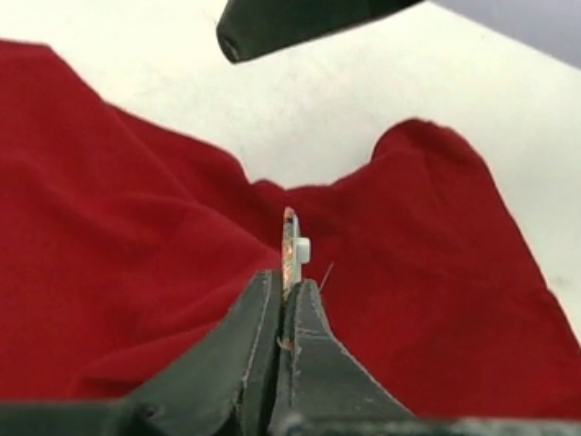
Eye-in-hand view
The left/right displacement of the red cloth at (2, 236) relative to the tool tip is 6.9 inches left.
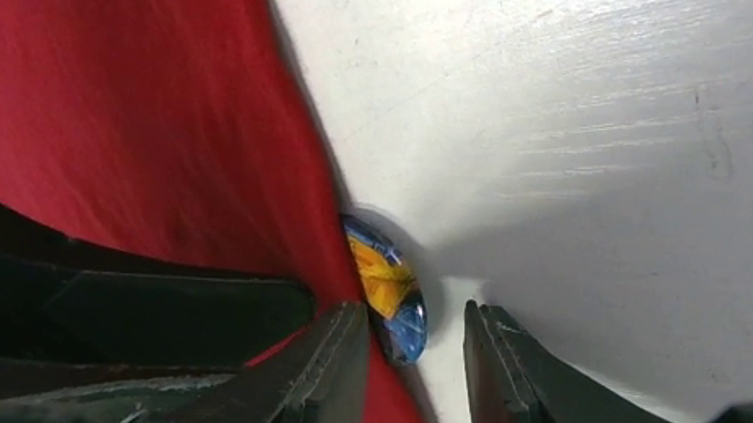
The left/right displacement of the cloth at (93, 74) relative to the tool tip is 4.3 inches left.
